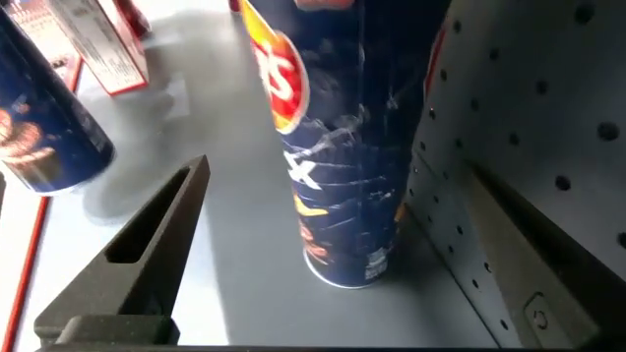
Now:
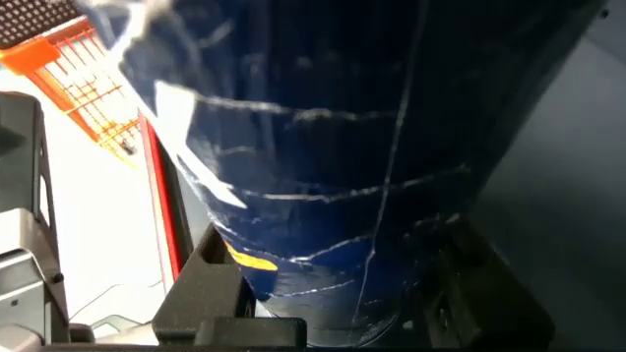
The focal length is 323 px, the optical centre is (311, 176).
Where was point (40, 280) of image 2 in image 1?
out of view
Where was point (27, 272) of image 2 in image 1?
out of view
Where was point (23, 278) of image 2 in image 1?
out of view
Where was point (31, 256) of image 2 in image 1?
out of view
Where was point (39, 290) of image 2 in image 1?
out of view
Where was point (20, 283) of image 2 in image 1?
out of view
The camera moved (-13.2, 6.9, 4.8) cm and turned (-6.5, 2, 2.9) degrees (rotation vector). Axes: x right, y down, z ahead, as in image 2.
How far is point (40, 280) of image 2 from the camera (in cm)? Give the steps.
In image 1: out of view, so can't triangulate
Estimated depth ≈ 32.4 cm
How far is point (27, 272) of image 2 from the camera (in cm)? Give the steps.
In image 1: out of view, so can't triangulate
Estimated depth ≈ 32.1 cm
